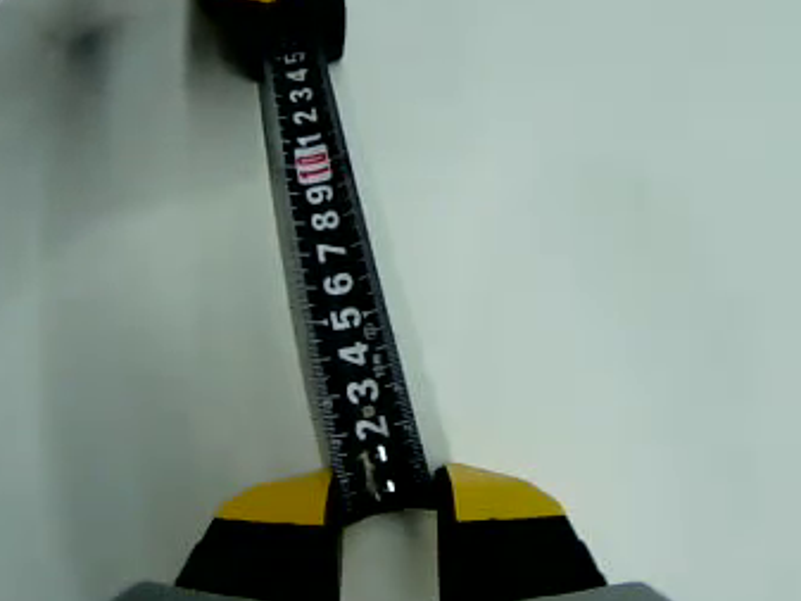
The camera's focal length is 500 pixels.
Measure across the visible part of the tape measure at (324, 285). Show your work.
Real size ≈ 2.4 cm
Edges: (290, 294), (376, 272)
Size in pixels = √((376 - 290)² + (294 - 272)²) = 89 px
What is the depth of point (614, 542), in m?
0.115
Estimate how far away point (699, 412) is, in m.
0.129
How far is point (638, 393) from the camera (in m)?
0.133
